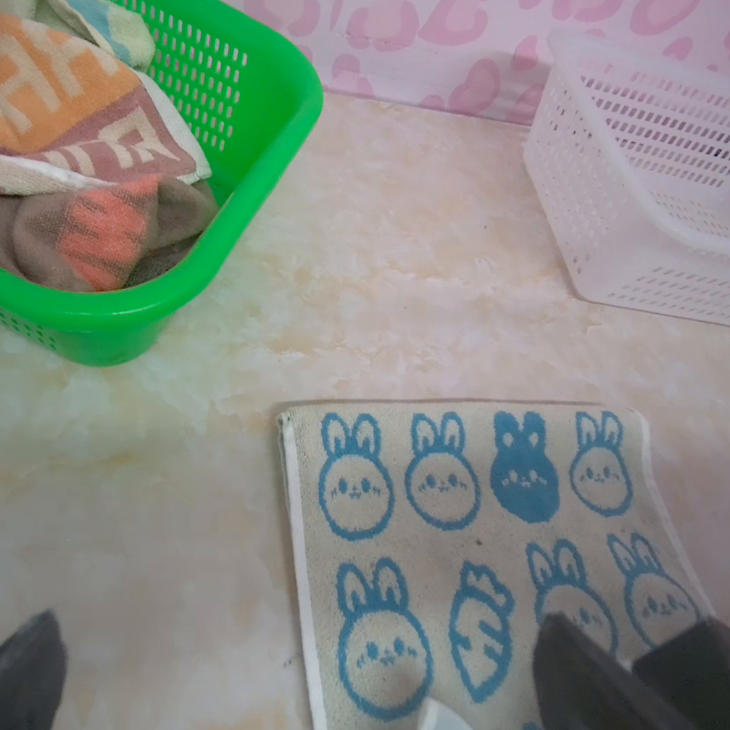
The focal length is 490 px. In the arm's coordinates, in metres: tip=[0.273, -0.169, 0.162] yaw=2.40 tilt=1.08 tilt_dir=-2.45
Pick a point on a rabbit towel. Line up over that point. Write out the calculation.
Rabbit towel: pixel (478, 517)
Where the gripper would land: (204, 690)
Offset right in the image ≈ 0.158 m
Offset up in the image ≈ 0.082 m
Image right, in the arm's axes = (cos(yaw), sin(yaw)) = (cos(2.40), sin(2.40)) = (-0.737, 0.675)
Image up, in the arm's axes = (-sin(yaw), cos(yaw)) = (-0.675, -0.737)
Move = offset right · image right + offset up · image up = 0.158 · (-0.737, 0.675) + 0.082 · (-0.675, -0.737) = (-0.172, 0.046) m
New position = tip + move = (0.273, -0.169) + (-0.172, 0.046) = (0.101, -0.123) m
Distance to move = √((-0.172)² + 0.046²) = 0.178 m
Lined up already (within 0.02 m)? 0.178 ≥ 0.02, so no
